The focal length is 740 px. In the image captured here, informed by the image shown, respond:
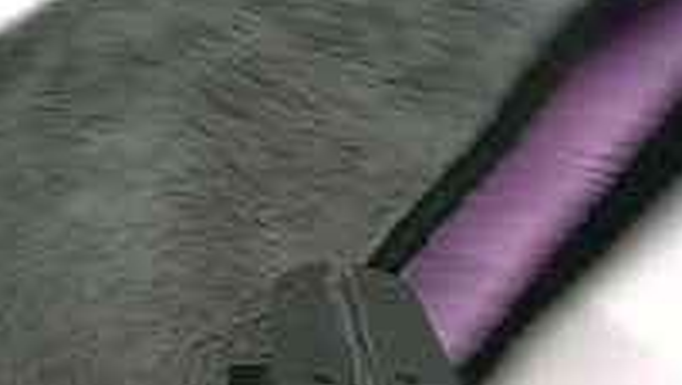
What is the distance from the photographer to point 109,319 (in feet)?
0.502

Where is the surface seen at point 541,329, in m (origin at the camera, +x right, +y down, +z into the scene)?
(0.038, 0.026, 0.141)

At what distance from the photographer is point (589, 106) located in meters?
0.168

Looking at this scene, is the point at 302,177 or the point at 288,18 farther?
the point at 288,18

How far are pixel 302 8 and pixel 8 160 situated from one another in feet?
0.285

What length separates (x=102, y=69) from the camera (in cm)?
20.1

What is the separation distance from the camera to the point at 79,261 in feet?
0.536

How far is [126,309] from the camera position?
15.4 cm

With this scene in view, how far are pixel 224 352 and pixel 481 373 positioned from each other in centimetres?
4.9

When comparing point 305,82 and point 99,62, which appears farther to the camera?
point 99,62

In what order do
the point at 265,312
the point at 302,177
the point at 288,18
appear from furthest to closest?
the point at 288,18
the point at 302,177
the point at 265,312

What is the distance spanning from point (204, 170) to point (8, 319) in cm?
5.7

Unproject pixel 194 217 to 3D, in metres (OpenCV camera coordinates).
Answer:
(-0.034, 0.006, 0.165)

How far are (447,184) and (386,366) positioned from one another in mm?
84

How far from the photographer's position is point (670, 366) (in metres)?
0.137

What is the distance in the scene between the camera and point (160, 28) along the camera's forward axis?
0.674 feet

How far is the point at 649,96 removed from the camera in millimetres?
168

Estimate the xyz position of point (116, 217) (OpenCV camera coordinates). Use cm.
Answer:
(-5.3, 0.6, 16.8)

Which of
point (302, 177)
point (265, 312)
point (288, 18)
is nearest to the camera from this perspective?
point (265, 312)

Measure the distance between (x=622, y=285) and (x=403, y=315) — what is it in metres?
0.076

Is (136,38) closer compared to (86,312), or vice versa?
(86,312)

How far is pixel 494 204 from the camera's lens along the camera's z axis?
155mm
